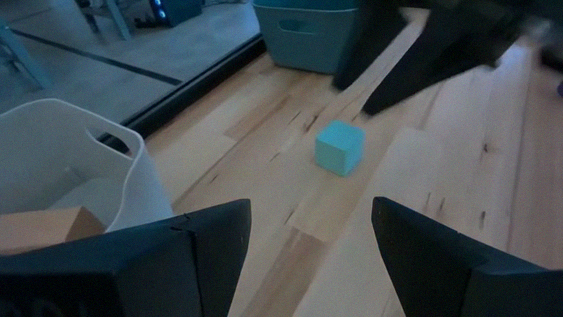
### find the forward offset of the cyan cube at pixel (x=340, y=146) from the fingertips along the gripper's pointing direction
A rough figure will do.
About 12 centimeters

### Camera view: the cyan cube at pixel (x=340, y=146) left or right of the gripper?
Right

